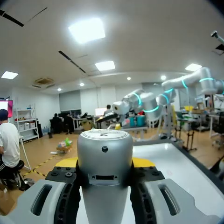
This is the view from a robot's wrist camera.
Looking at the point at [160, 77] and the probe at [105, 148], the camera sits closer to the probe at [105, 148].
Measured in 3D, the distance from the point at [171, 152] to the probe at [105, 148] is 0.64 metres.
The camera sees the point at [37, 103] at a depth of 4.11 metres.
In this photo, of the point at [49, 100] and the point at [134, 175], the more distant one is the point at [49, 100].
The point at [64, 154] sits 2.24 metres from the camera.
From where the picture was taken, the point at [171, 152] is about 0.52 metres away.
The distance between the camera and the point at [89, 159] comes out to 0.07 metres.
